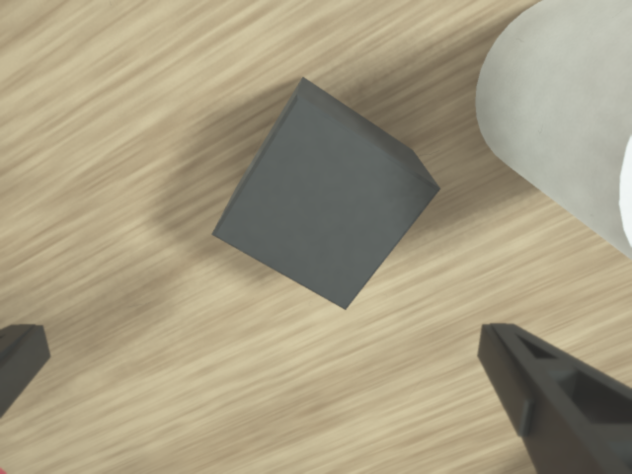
distant one of point <559, 14>, point <301, 449> - point <301, 449>
distant one of point <22, 429>, point <624, 80> - point <22, 429>
distant one of point <507, 181>, the cube at <326, 197> - point <507, 181>
distant one of point <397, 250>, point <265, 64> - point <397, 250>
